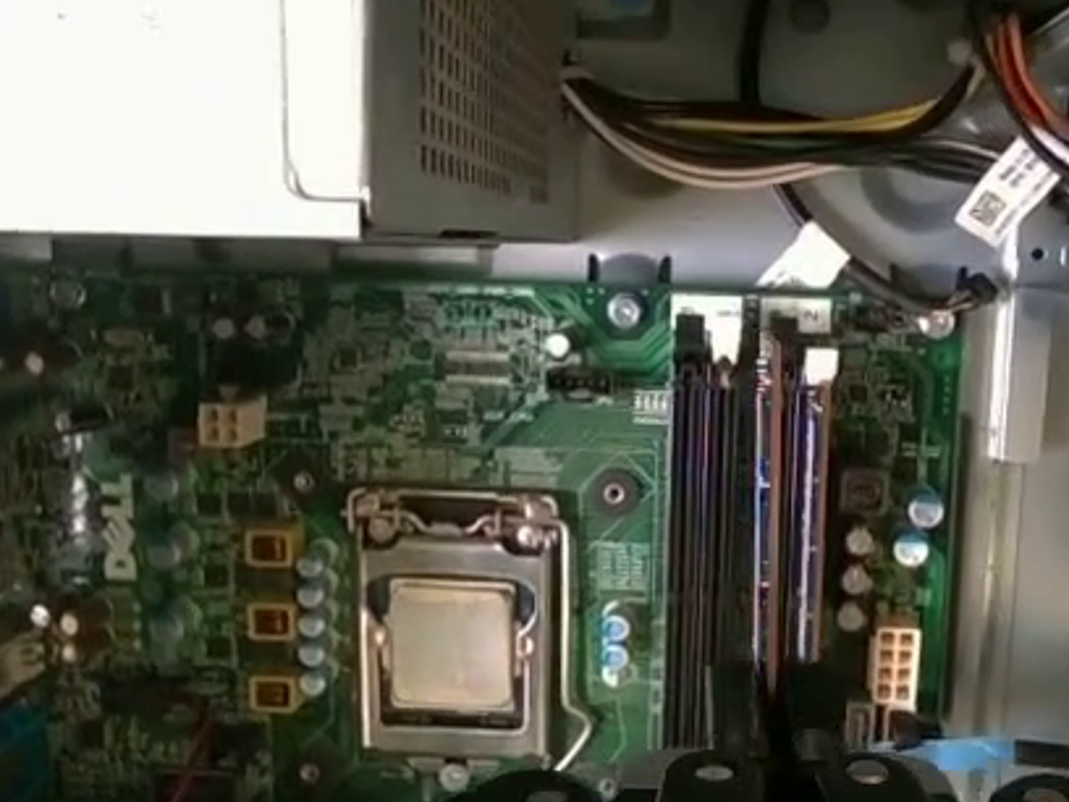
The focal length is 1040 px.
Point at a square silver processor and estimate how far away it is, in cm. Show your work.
Pixel: (451, 659)
Endpoints: (451, 580), (451, 714)
Apparent span = 714 - 580 = 134 px
True span ~ 3.4 cm
Depth = focal length * true span / apparent span = 1040 * 3.4 / 134 = 26.4 cm
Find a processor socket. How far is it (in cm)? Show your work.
Pixel: (462, 567)
Endpoints: (460, 490), (478, 759)
Apparent span = sqrt((478 - 460)**2 + (759 - 490)**2) = 270 px
True span ~ 6.7 cm
Depth = focal length * true span / apparent span = 1040 * 6.7 / 270 = 25.8 cm
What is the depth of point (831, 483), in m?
0.245
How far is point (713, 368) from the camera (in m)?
0.232
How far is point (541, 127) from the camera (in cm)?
19.7
